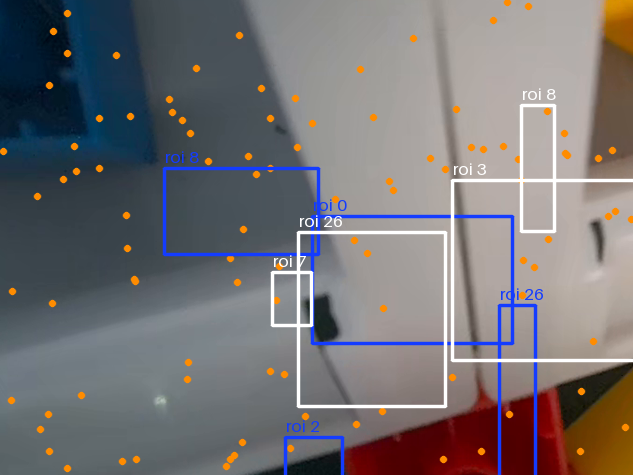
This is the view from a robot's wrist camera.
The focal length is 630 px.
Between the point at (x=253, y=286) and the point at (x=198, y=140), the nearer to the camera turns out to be the point at (x=253, y=286).
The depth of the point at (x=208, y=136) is 11 centimeters.
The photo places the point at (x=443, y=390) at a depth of 7 centimeters.
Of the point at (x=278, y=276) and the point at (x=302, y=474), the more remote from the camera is the point at (x=302, y=474).
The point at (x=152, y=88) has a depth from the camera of 11 centimeters.
